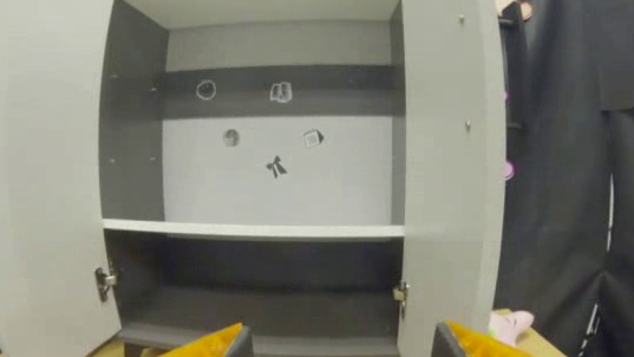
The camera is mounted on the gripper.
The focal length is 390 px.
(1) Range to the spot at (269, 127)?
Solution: about 23.5 inches
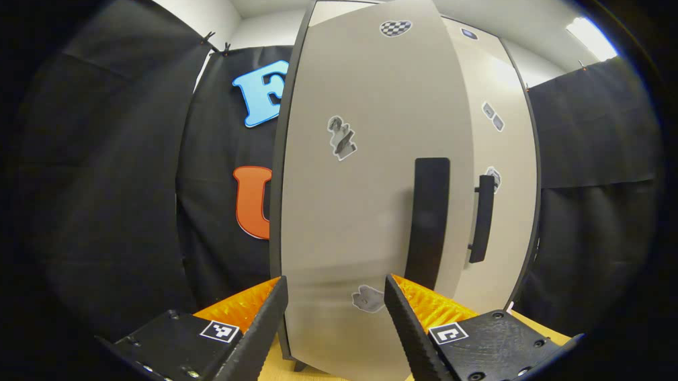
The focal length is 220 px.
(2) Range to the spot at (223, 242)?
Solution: about 29.3 inches
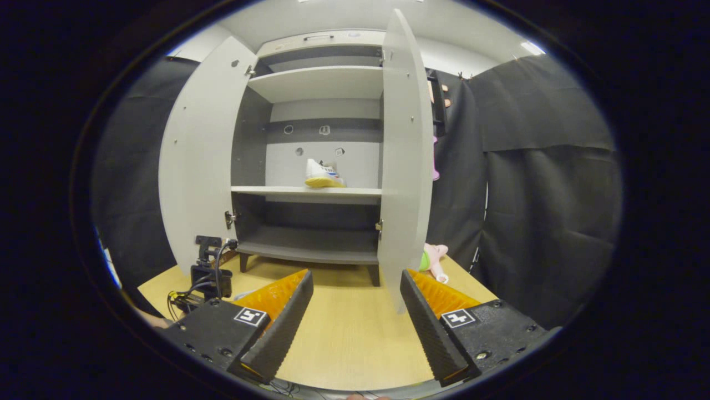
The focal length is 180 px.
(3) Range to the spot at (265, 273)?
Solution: about 20.1 inches
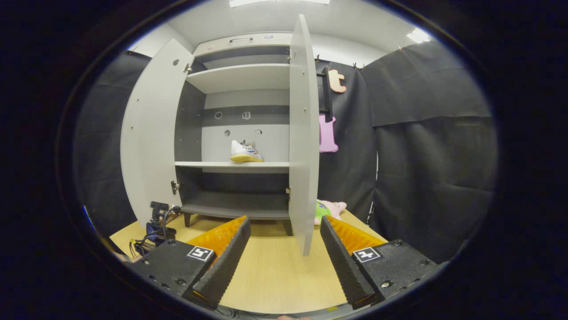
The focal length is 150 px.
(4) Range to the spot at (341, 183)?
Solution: about 41.7 inches
